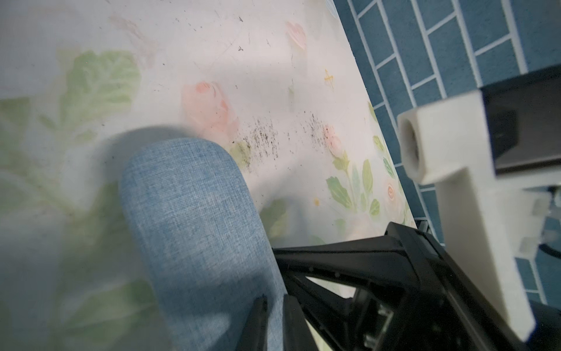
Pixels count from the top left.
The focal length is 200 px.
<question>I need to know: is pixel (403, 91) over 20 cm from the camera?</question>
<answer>yes</answer>
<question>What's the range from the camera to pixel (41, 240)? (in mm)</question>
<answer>85 mm</answer>
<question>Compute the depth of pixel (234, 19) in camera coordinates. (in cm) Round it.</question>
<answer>18 cm</answer>
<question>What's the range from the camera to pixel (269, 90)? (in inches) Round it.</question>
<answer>8 in</answer>
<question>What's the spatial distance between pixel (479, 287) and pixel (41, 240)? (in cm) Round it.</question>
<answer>19 cm</answer>
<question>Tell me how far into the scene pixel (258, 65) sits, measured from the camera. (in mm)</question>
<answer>190 mm</answer>
